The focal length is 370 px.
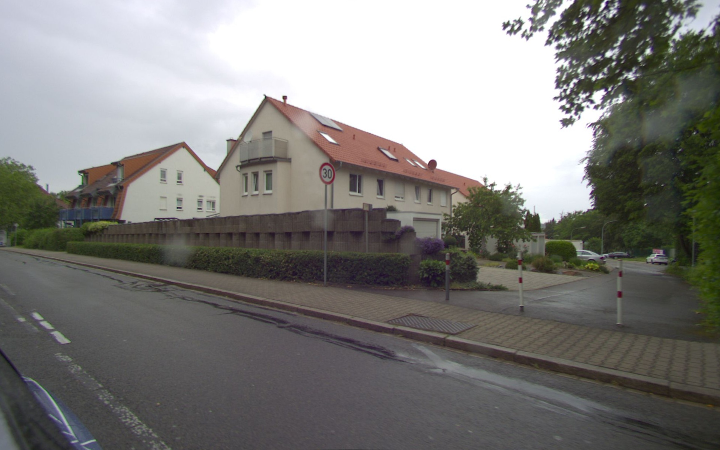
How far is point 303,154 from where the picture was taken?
2203 cm

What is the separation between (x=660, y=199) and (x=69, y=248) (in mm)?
40038

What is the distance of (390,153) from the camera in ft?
101

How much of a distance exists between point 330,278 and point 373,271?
122 cm

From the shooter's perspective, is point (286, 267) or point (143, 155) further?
point (143, 155)

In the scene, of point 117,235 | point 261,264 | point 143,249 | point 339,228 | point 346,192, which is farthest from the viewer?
point 117,235

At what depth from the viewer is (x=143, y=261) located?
18465mm

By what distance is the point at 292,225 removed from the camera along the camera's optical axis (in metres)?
12.2

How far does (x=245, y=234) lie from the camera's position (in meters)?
14.4

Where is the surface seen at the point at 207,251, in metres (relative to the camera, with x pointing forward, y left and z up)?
(14.34, 5.64, -1.03)

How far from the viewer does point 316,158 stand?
21.4 m

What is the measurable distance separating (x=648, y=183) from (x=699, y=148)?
9.32 feet

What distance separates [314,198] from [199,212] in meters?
26.2

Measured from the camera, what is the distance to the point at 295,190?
22.4 meters

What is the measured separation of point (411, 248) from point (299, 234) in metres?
3.76

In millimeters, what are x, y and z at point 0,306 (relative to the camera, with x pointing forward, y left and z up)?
(7596, 7181, -1643)

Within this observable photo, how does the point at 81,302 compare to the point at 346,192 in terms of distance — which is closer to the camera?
the point at 81,302

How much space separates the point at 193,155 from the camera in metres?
42.0

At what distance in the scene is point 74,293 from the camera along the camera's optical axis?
381 inches

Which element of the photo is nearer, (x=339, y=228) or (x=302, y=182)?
(x=339, y=228)

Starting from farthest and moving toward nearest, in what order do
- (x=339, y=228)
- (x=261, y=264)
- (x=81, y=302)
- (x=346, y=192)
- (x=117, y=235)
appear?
(x=117, y=235) > (x=346, y=192) > (x=261, y=264) > (x=339, y=228) > (x=81, y=302)

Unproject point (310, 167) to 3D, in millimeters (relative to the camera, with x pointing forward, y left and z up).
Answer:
(21697, 2565, 3204)

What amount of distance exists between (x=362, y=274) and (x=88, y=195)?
41.7m
